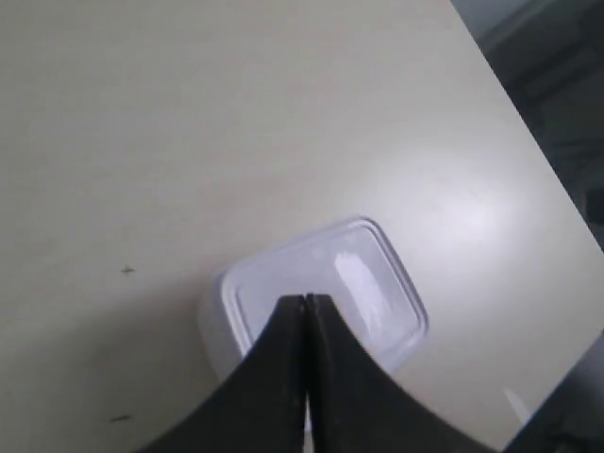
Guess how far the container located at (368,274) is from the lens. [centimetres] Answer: The camera is 41.0 centimetres from the container located at (368,274).
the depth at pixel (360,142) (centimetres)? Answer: Pixel (360,142) sits about 58.5 centimetres away.
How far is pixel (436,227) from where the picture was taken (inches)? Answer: It's roughly 23.3 inches from the lens.
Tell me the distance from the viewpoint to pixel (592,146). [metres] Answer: Maybe 2.456 metres.
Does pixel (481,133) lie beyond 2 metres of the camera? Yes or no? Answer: no
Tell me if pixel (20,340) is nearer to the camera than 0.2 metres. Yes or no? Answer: no
